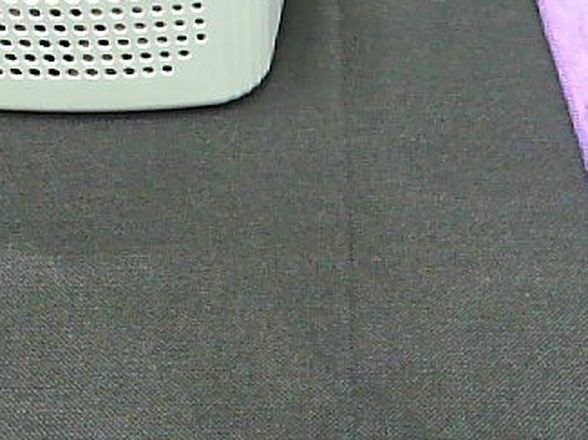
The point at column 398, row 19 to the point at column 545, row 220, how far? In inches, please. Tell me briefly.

~7.0 in

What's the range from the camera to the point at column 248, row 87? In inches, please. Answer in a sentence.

The point at column 248, row 87 sits about 20.0 in away.

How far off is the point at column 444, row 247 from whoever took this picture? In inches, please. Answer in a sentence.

The camera is 17.8 in from the point at column 444, row 247.

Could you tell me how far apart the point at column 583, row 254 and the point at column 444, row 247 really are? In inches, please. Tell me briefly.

roughly 2.8 in

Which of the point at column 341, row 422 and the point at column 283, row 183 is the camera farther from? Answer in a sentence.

The point at column 283, row 183, it's more distant.

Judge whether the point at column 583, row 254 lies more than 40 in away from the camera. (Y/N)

N

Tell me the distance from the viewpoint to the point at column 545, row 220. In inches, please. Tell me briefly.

Depth: 18.3 in.

